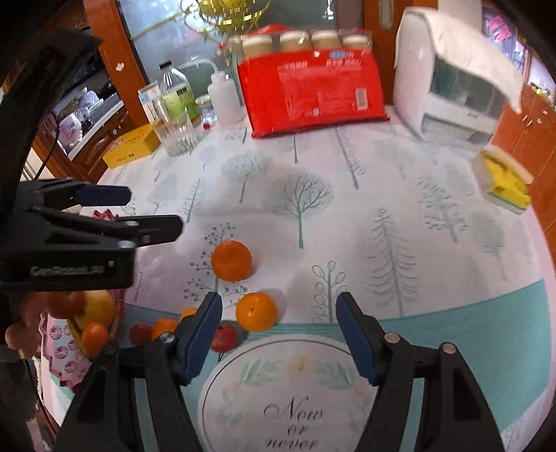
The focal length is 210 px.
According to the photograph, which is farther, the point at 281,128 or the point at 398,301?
the point at 281,128

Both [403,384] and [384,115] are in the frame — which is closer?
[403,384]

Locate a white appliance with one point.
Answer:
(448, 70)

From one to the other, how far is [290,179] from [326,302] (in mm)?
186

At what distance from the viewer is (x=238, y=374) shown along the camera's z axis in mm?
185

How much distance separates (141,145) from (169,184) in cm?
18.9

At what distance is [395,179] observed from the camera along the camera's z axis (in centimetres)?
28.9

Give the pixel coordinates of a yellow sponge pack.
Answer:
(504, 181)

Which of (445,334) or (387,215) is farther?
(387,215)

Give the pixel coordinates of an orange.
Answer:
(94, 337)

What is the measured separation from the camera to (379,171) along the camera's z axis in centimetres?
29.9

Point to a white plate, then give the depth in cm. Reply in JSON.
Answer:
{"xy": [292, 393], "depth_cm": 17.0}

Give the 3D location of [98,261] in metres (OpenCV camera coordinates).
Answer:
(-0.080, 0.010, 0.068)

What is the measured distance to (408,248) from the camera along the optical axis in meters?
0.230

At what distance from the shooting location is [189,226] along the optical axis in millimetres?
289

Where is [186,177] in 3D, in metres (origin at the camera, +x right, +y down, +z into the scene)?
(-0.167, -0.112, 0.349)

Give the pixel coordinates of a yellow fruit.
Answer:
(99, 308)

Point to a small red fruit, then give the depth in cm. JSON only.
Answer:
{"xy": [226, 337], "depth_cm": 18.2}

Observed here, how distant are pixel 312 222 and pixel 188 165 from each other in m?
0.269

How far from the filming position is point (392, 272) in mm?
219

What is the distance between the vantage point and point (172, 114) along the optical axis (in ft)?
1.323

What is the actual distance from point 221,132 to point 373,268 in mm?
404

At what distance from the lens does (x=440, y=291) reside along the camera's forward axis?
19.6 cm
